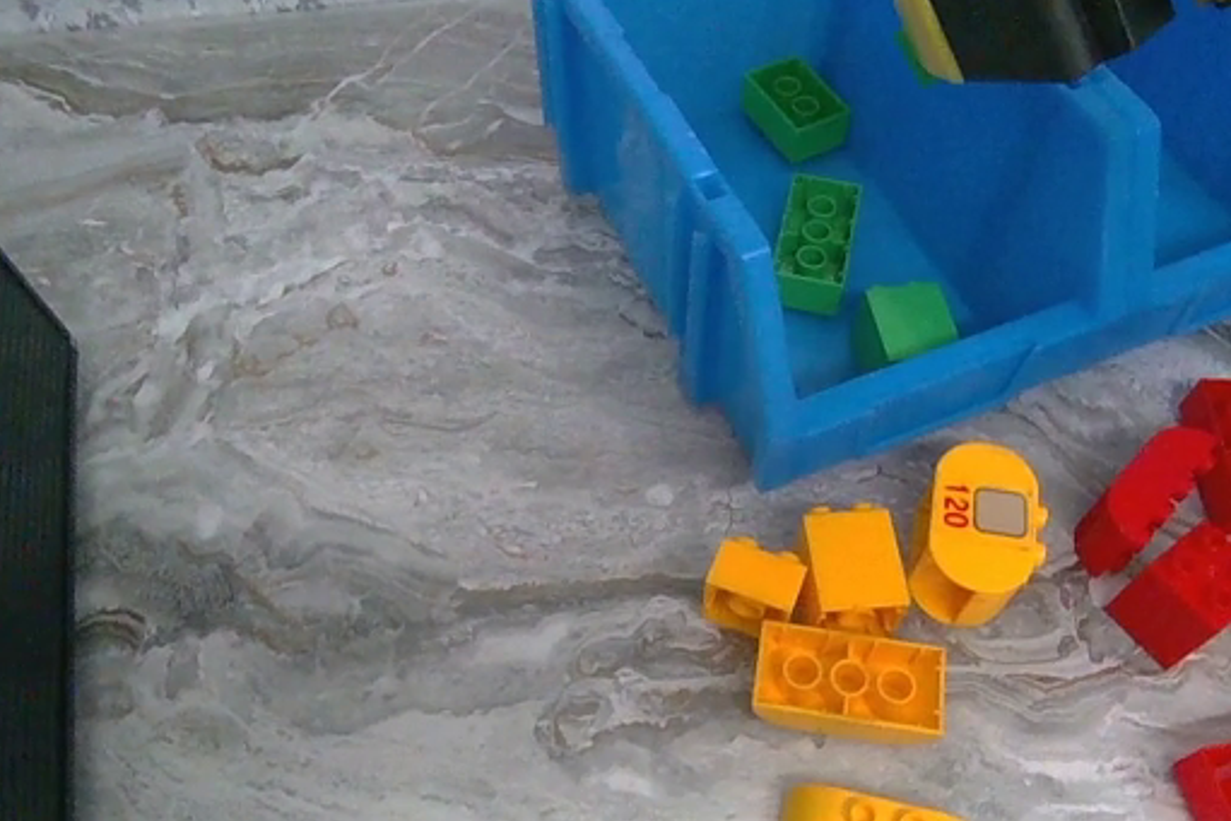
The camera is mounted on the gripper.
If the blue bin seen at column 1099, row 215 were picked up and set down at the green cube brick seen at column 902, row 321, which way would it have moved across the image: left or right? Left.
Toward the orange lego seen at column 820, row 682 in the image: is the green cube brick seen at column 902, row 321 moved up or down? Down.
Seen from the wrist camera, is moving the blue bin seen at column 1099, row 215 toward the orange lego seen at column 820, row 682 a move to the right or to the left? Left.
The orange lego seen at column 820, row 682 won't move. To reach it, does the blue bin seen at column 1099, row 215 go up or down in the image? Down.
